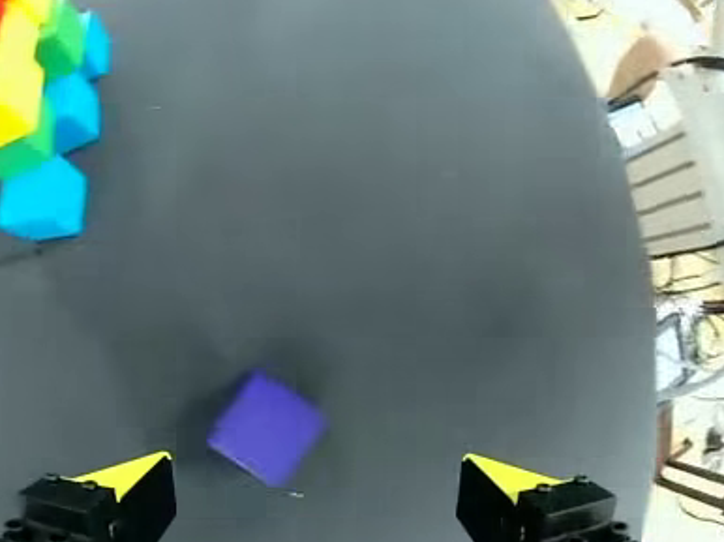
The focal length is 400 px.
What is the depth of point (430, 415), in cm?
16.8
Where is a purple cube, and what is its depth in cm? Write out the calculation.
Location: (263, 430)
Opposite edges: (229, 404), (306, 455)
Size in the image = √((306 − 229)² + (455 − 404)²) = 92 px
Real size ≈ 3.3 cm
Distance = focal length × real size ÷ size in the image = 400 × 3.3 ÷ 92 = 14.3 cm
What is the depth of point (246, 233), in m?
0.167
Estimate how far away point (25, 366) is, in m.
0.157
